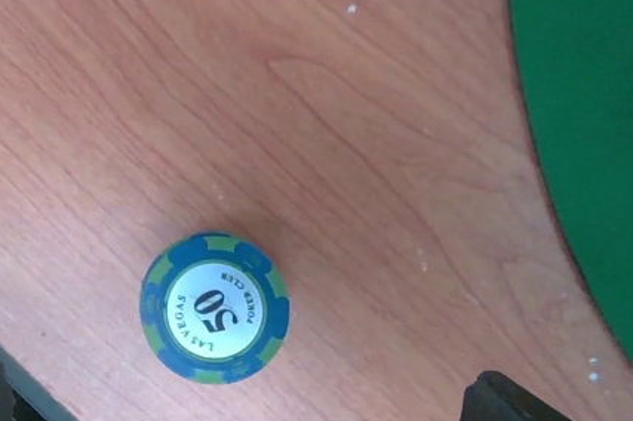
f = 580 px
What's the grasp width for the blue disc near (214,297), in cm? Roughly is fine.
roughly 4 cm
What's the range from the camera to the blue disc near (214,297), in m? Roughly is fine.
roughly 0.16 m
